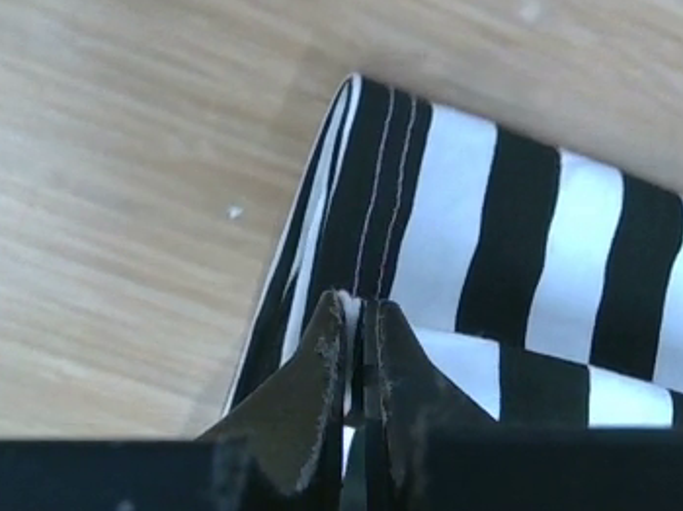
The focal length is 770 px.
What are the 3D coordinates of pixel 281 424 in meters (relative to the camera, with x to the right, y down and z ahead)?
(-0.007, 0.019, 0.088)

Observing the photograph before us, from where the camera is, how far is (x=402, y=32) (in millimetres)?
202

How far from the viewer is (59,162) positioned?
0.20m

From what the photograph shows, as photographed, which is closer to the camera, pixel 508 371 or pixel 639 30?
pixel 508 371

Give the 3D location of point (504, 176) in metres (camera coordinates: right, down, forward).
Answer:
(0.045, -0.022, 0.208)

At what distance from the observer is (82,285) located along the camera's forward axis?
21.3 centimetres

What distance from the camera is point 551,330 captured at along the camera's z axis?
216mm

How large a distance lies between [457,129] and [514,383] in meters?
0.07

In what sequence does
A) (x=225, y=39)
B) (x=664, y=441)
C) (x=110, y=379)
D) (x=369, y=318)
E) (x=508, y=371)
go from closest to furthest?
(x=664, y=441)
(x=369, y=318)
(x=508, y=371)
(x=225, y=39)
(x=110, y=379)

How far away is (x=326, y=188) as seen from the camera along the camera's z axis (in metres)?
0.20

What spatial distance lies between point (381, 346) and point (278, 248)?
0.10 metres

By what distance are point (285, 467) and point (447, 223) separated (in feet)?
0.47

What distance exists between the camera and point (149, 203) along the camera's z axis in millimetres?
209

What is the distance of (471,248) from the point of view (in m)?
0.21

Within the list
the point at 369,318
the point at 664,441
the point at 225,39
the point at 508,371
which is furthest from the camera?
the point at 225,39

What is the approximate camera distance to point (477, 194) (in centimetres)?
20.8

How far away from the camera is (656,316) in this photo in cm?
21.8

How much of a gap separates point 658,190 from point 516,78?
0.05 meters

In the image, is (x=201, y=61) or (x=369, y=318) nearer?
(x=369, y=318)

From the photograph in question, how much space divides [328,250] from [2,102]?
93 millimetres

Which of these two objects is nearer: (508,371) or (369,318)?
(369,318)

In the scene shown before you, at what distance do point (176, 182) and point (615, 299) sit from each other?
12.7 centimetres

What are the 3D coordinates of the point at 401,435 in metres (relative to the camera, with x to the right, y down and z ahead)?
(0.006, 0.019, 0.080)
